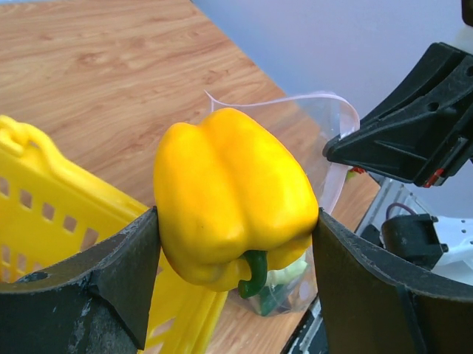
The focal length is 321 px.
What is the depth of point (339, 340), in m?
0.11
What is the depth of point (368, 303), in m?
0.09
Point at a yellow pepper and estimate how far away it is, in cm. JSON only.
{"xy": [233, 185], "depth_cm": 12.9}
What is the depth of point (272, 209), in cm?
12.1
